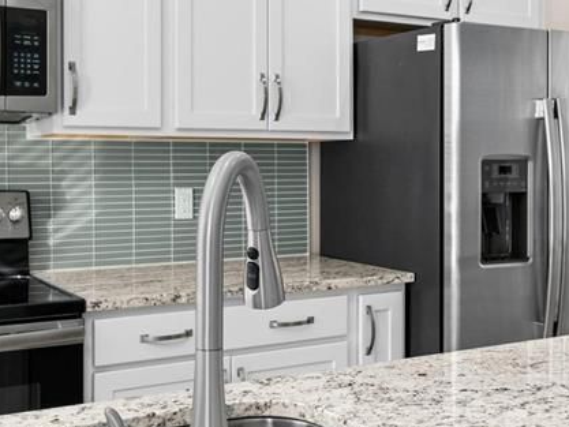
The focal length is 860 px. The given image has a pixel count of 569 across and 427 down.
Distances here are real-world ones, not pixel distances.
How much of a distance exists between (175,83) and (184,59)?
9cm

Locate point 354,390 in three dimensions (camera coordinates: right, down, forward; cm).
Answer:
(11, 28, 136)

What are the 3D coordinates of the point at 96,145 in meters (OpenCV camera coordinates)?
(-0.66, -0.24, 2.98)

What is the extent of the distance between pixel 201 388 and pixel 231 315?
1.83 meters

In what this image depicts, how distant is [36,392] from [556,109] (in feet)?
6.35

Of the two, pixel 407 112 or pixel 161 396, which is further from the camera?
pixel 407 112

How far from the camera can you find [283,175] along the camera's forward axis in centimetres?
340

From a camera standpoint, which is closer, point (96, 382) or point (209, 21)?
point (96, 382)

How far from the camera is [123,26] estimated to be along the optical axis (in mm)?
2656

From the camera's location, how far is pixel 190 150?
3.17 metres

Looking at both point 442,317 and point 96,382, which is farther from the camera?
point 442,317

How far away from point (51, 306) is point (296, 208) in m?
1.38

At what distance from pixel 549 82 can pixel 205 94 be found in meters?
1.20

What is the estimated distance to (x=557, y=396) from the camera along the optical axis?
1349 mm

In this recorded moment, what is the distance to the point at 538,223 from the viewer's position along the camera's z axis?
2980mm

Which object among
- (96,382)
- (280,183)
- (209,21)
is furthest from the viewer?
(280,183)

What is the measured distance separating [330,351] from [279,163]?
0.86 m

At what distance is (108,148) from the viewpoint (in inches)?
118

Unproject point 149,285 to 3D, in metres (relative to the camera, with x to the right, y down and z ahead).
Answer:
(-0.42, 0.22, 2.64)

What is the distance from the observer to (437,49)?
2836mm

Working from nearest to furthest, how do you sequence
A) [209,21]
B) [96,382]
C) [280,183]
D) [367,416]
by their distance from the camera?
[367,416]
[96,382]
[209,21]
[280,183]

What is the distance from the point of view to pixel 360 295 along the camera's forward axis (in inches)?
114

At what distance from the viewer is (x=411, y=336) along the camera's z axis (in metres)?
2.98
